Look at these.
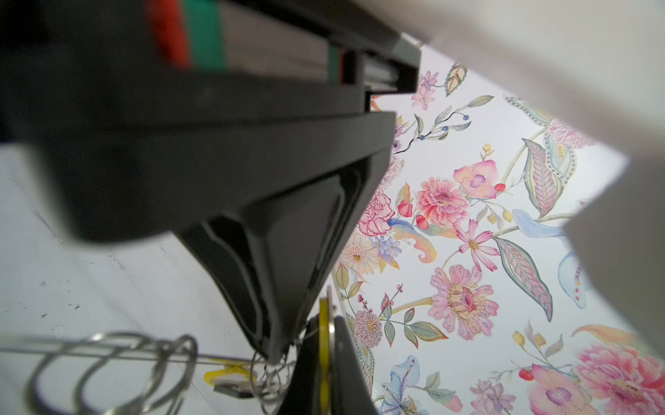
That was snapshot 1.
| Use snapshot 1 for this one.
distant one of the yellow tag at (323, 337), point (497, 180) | point (497, 180) |
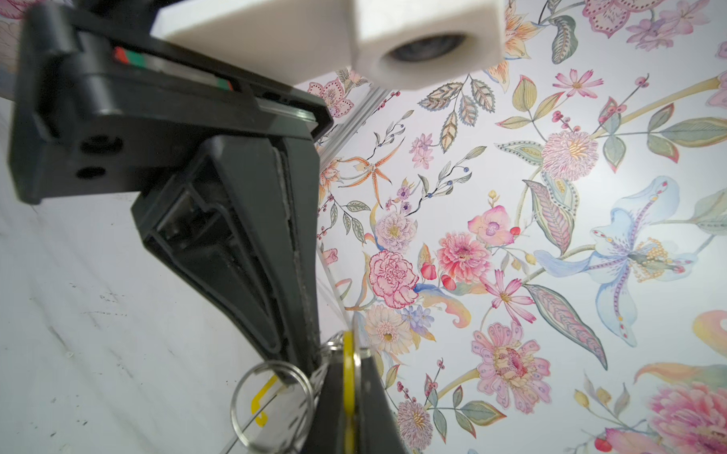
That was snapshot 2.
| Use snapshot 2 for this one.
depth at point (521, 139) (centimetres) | 61.1 |
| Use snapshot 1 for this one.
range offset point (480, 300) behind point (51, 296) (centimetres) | 26.7 |
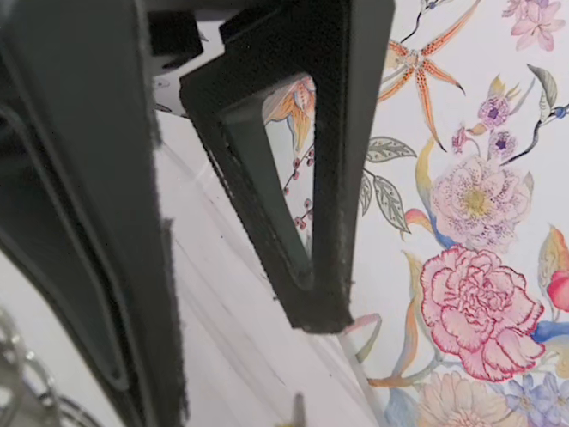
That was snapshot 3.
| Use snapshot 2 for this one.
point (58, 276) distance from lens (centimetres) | 33.8 |
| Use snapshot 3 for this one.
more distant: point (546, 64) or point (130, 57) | point (546, 64) |
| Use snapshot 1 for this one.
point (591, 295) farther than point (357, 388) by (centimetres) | 36.6 |
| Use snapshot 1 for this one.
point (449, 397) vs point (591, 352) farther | point (449, 397) |
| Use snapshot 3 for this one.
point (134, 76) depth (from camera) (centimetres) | 8.9 |
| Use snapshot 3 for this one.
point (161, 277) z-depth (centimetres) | 9.9 |
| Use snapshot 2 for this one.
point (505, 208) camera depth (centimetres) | 61.2 |
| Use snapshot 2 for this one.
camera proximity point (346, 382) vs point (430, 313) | point (346, 382) |
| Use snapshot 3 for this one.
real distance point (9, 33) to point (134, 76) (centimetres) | 1.8 |
